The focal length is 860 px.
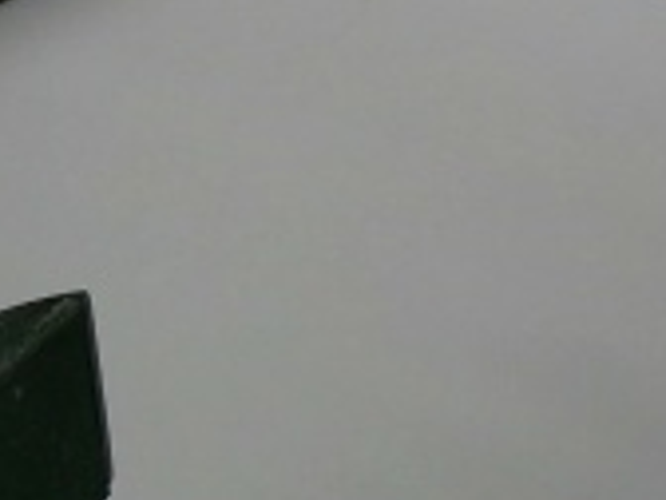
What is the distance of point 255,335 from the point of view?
0.275m

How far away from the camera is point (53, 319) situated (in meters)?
0.086

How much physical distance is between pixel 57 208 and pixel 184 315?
83mm

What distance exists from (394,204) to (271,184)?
50 mm

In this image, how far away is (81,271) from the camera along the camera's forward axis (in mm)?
308

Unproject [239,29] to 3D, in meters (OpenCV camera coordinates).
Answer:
(-0.044, -0.108, 0.434)

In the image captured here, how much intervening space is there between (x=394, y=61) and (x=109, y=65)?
0.439 ft

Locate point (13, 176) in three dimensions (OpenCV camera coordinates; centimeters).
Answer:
(-12.4, -2.9, 35.7)

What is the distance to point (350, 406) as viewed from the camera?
24.9 cm

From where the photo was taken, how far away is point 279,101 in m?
0.381

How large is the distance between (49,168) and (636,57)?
25.5 cm

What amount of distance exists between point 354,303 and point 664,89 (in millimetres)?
177

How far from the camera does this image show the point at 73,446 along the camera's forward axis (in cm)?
8.8

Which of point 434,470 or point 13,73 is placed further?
point 13,73

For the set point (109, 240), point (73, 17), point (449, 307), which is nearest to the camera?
point (449, 307)

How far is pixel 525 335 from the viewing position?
261 mm

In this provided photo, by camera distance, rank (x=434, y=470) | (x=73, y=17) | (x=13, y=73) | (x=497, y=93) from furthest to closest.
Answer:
(x=73, y=17)
(x=13, y=73)
(x=497, y=93)
(x=434, y=470)

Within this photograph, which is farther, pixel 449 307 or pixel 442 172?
pixel 442 172

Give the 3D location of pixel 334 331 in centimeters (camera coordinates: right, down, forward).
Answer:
(0.1, 2.6, 27.3)

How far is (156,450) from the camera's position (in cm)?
24.6

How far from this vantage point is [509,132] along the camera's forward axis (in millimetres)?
344

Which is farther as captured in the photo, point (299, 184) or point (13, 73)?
point (13, 73)

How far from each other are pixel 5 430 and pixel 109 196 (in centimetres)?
27.2
